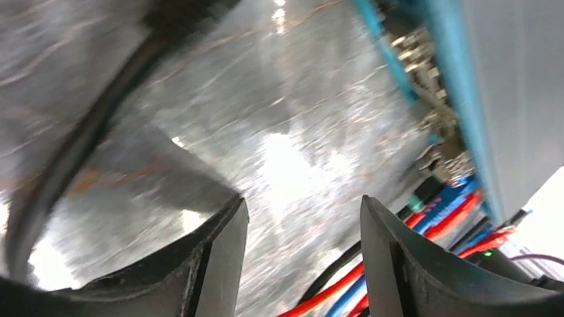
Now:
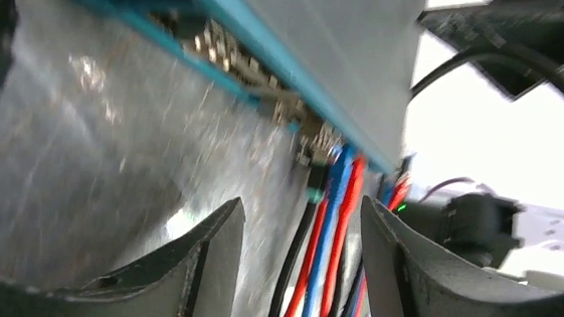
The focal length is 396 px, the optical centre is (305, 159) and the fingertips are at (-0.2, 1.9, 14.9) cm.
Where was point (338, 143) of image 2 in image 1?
[466, 174]
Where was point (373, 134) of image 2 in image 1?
[504, 181]
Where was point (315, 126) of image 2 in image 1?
[455, 149]
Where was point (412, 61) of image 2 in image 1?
out of view
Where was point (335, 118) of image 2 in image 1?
[478, 153]
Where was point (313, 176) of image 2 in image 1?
[424, 186]
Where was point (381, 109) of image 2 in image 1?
[528, 164]
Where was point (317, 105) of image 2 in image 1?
[469, 134]
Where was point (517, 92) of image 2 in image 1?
out of view
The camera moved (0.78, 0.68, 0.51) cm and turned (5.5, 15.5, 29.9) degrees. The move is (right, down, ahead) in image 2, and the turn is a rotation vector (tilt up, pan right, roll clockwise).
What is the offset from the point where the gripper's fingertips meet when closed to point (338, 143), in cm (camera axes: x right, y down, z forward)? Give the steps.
In image 1: (466, 174)
Lens distortion: small
Corrected for the turn = (466, 174) rotated by (-5.5, -15.5, -29.9) degrees = (352, 158)
Disparity in y = 158 - 143 = 15 px
Pixels from centre = 158 - 159 = -1 px
Depth = (focal length * move down - pixels from centre * move ahead) / disparity = (396 * 0.68 - (-1) * 0.51) / 15 = (269.28 - (-0.51)) / 15 = 269.79 / 15 = 18.0 cm
Right of the camera = (x - centre x) * depth / focal length = (338 - 305) * 18.0 / 396 = 1.5 cm
Down from the camera = (y - centre y) * depth / focal length = (143 - 159) * 18.0 / 396 = -0.7 cm
Offset = (right, down, depth) - fingertips = (1.5, -0.7, 18.0) - (-0.2, 1.9, 14.9) = (1.7, -2.6, 3.1) cm
Between the fingers? no
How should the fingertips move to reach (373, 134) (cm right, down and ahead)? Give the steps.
In image 1: (504, 181)
Lens distortion: small
Corrected for the turn = (504, 181) rotated by (-5.5, -15.5, -29.9) degrees = (383, 147)
Disparity in y = 147 - 134 = 13 px
Pixels from centre = 147 - 159 = -12 px
Depth = (focal length * move down - pixels from centre * move ahead) / disparity = (396 * 0.68 - (-12) * 0.51) / 13 = (269.28 - (-6.12)) / 13 = 275.4 / 13 = 21.2 cm
Right of the camera = (x - centre x) * depth / focal length = (373 - 305) * 21.2 / 396 = 3.6 cm
Down from the camera = (y - centre y) * depth / focal length = (134 - 159) * 21.2 / 396 = -1.3 cm
Offset = (right, down, depth) - fingertips = (3.6, -1.3, 21.2) - (-0.2, 1.9, 14.9) = (3.8, -3.2, 6.3) cm
Between the fingers? no
